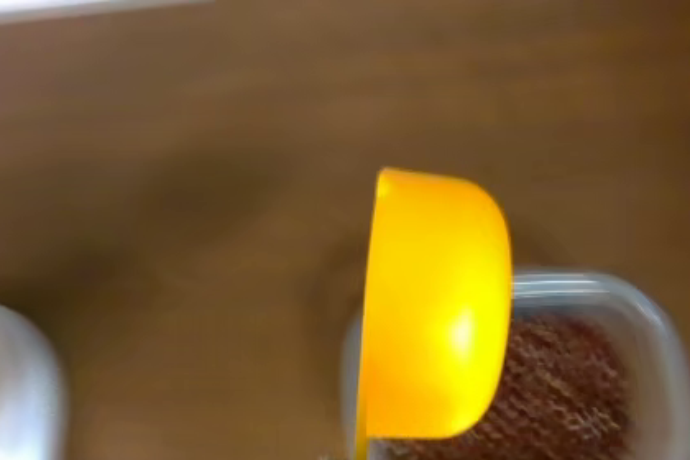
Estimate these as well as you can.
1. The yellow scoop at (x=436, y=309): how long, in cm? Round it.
5 cm.
